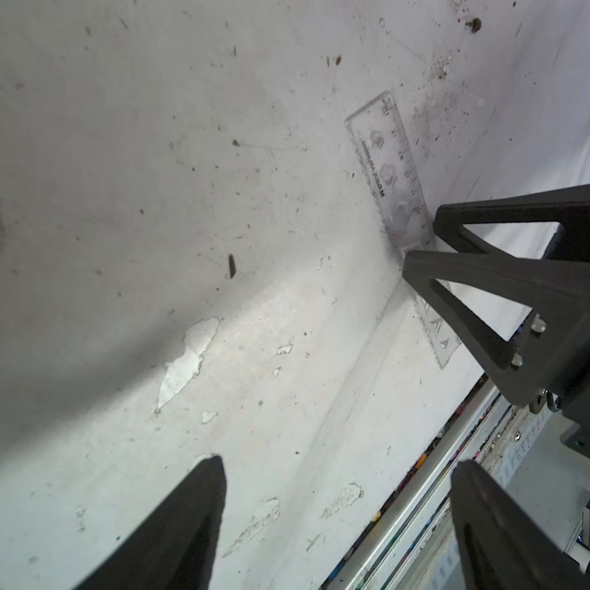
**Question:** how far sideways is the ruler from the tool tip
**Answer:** 0.015 m right.

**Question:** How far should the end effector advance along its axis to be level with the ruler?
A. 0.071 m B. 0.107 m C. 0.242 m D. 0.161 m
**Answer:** B.

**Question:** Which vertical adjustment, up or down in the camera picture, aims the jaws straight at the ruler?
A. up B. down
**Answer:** A.

